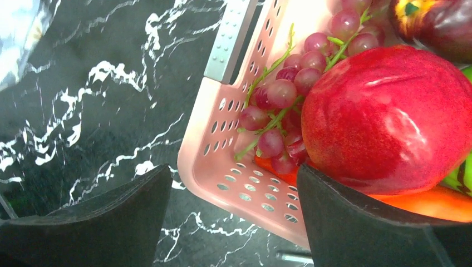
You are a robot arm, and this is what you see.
The arm's lateral step to align the jaws with the red apple is 6.4 cm right.
The arm's lateral step to align the jaws with the pink basket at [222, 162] is 0.8 cm left.
To be level with the pink basket, the gripper must still advance 1.8 cm.
